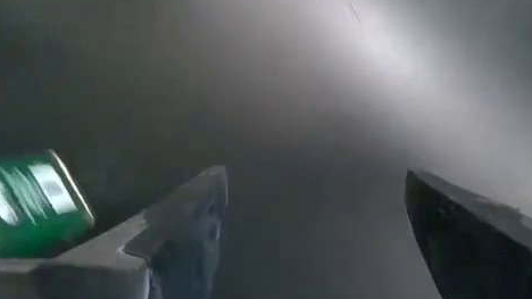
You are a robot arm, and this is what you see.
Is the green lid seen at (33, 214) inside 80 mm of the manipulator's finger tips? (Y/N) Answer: N
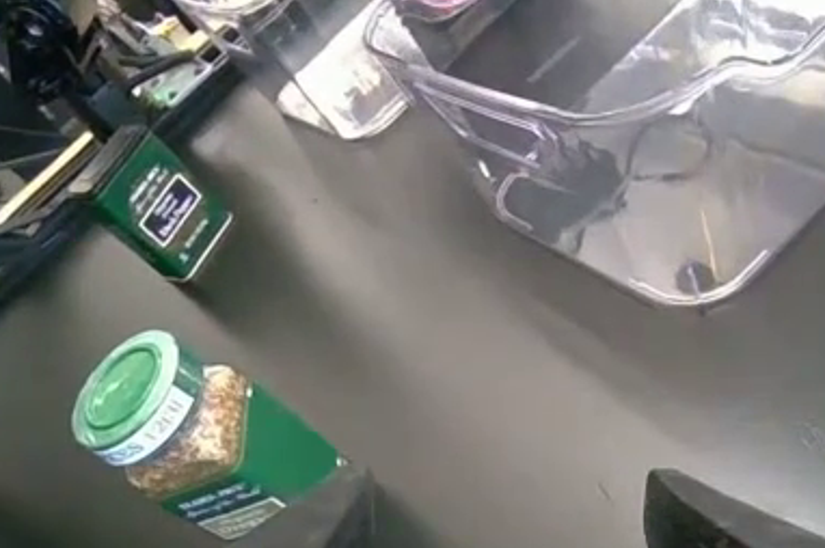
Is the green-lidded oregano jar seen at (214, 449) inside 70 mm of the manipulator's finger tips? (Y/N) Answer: N
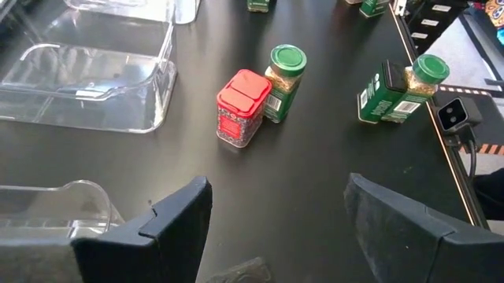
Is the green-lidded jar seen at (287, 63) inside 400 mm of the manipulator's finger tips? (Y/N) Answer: Y
